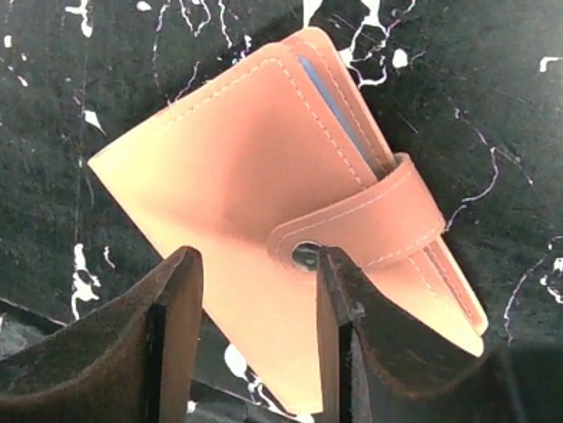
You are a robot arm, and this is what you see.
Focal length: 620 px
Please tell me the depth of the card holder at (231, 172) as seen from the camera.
162 millimeters
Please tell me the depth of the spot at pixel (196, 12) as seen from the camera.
167 millimeters
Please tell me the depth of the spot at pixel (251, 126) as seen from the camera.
154 millimeters
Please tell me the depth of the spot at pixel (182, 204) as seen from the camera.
172 millimeters
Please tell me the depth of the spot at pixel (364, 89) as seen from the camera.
164 millimeters
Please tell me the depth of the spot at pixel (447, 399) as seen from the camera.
43 millimeters
